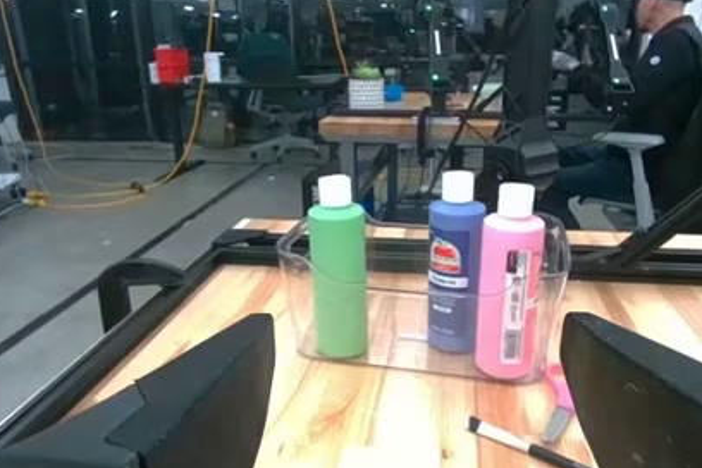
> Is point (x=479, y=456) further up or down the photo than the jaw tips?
down
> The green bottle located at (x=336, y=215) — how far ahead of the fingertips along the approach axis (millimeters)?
350 mm
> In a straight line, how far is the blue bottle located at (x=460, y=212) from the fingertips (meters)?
0.36 m
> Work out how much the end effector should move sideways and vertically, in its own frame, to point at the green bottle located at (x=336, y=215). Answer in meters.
left by 0.05 m / down by 0.08 m
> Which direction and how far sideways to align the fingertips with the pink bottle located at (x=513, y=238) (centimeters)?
right by 10 cm
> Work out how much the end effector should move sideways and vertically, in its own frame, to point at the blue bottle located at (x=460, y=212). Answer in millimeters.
right by 57 mm / down by 79 mm
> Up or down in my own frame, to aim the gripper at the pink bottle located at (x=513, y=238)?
down
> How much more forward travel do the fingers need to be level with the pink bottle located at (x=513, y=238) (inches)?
12 in
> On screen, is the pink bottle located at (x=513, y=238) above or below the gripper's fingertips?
above
